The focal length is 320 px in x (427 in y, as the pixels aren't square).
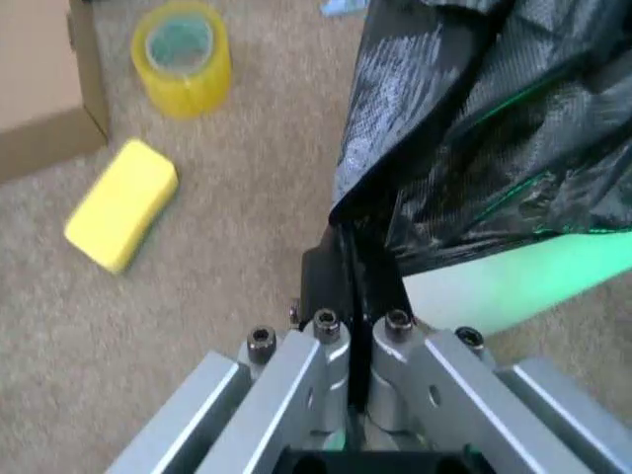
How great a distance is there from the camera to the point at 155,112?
1.406ft

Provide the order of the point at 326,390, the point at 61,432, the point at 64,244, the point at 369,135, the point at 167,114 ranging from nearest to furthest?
the point at 326,390, the point at 369,135, the point at 61,432, the point at 64,244, the point at 167,114

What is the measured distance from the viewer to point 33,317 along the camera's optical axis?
33.8cm

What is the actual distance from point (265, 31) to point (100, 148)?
0.863ft

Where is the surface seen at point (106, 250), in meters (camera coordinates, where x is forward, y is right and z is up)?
(0.336, -0.220, -0.010)

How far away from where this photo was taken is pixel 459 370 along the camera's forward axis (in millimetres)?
70

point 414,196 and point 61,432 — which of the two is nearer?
point 414,196

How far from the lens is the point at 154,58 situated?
42.2cm

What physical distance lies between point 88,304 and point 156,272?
7.4cm

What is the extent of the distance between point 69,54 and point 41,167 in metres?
0.108

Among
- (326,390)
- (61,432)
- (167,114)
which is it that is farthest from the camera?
(167,114)

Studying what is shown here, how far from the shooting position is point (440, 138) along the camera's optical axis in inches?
4.22

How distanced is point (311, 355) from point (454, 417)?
3.4 centimetres

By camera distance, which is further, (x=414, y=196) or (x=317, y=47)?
(x=317, y=47)

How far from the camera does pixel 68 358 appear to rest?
329mm

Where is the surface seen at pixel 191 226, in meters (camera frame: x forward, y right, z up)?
(0.382, -0.147, 0.010)

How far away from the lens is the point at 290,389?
2.75 inches

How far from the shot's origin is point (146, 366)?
13.10 inches

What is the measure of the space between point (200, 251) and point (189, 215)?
0.127 ft

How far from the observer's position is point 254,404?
0.067 meters

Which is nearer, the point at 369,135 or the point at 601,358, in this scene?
the point at 369,135

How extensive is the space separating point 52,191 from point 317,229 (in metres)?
0.322

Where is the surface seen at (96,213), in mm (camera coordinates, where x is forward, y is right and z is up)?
(346, -237, 20)
